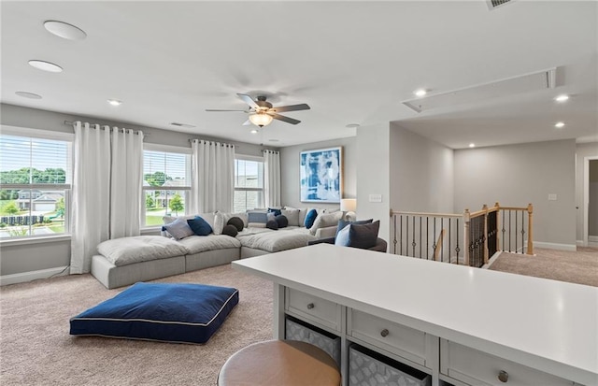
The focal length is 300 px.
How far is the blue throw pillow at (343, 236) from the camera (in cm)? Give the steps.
Edges: (349, 224), (347, 246)
Physical span ≈ 25.8 cm
Span in pixels = √((349 − 347)² + (246 − 224)²) = 22 px
Depth = focal length × physical span / span in pixels = 300 × 25.8 / 22 = 351.8 cm
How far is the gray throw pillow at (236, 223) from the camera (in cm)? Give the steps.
Edges: (229, 218), (244, 227)
Physical span ≈ 34.7 cm
Span in pixels = √((244 − 229)² + (227 − 218)²) = 17 px
Depth = focal length × physical span / span in pixels = 300 × 34.7 / 17 = 612.4 cm
